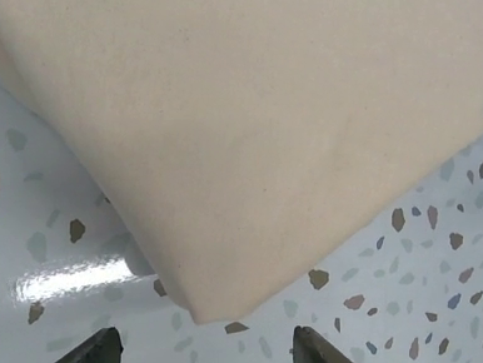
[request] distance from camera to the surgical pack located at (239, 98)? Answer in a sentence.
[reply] That's 209 mm.
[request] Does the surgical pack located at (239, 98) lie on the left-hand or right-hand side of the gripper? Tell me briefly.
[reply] Should be right.
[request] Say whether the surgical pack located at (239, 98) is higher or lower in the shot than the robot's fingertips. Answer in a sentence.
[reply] The surgical pack located at (239, 98) is higher in the shot.
